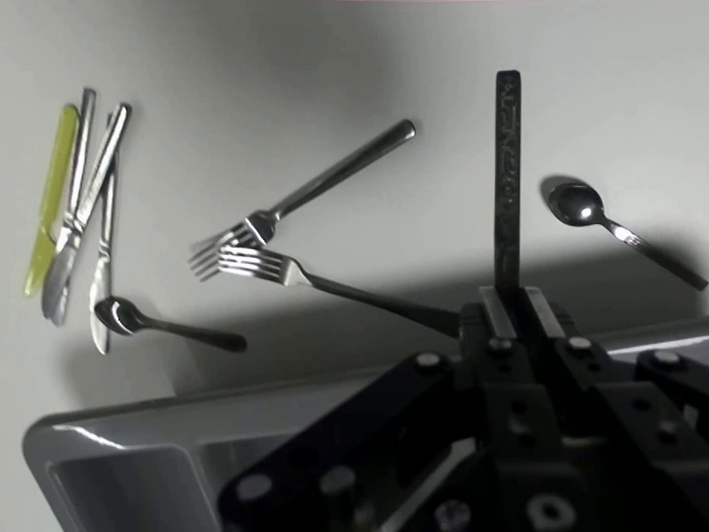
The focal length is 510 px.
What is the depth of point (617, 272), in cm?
37.0
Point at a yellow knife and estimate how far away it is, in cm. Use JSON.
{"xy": [55, 178], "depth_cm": 40.6}
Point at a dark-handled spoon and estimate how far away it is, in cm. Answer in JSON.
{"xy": [172, 326], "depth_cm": 43.2}
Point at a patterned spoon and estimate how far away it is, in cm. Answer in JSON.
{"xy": [507, 178], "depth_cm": 16.5}
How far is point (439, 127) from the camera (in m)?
0.356
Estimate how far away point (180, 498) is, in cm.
47.0
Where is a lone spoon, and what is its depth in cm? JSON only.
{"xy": [620, 233], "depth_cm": 35.9}
